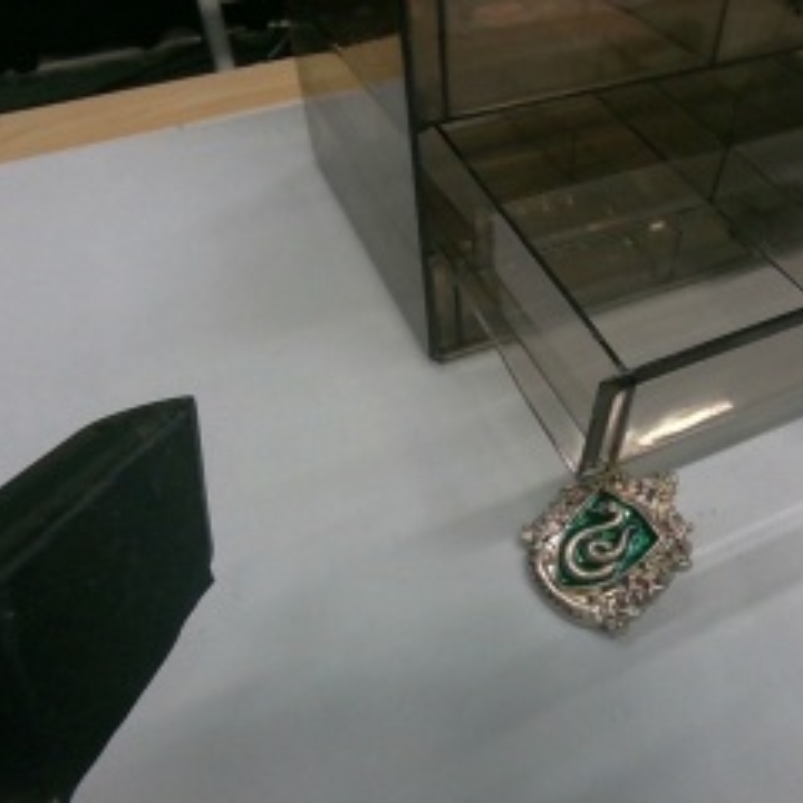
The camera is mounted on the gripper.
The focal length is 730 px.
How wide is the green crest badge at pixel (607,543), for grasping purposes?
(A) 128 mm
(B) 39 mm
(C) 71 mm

B

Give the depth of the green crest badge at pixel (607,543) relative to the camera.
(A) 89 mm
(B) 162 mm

B

